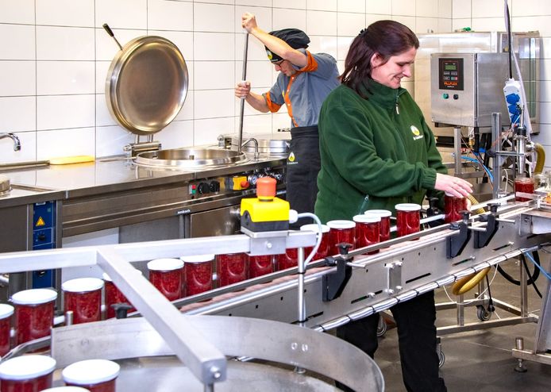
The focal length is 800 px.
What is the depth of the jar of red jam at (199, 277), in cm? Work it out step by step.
Opposite edges: (198, 255), (197, 294)
Physical size: about 9.4 cm
Size in pixels = sqrt((198 - 197)^2 + (294 - 255)^2) = 39 px
Distance from the camera = focal length * physical size / size in pixels = 800 * 9.4 / 39 = 192.8 cm
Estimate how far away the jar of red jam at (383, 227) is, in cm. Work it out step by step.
Opposite edges: (380, 209), (380, 241)
Physical size: about 10.1 cm
Size in pixels = 241 - 209 = 32 px
Distance from the camera = focal length * physical size / size in pixels = 800 * 10.1 / 32 = 252.5 cm
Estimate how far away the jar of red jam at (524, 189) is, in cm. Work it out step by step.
Opposite edges: (524, 177), (524, 201)
Physical size: about 9.7 cm
Size in pixels = 201 - 177 = 24 px
Distance from the camera = focal length * physical size / size in pixels = 800 * 9.7 / 24 = 323.3 cm
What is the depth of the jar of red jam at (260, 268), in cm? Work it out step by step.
Opposite edges: (249, 266), (274, 266)
Physical size: about 6.8 cm
Size in pixels = 274 - 249 = 25 px
Distance from the camera = focal length * physical size / size in pixels = 800 * 6.8 / 25 = 217.6 cm
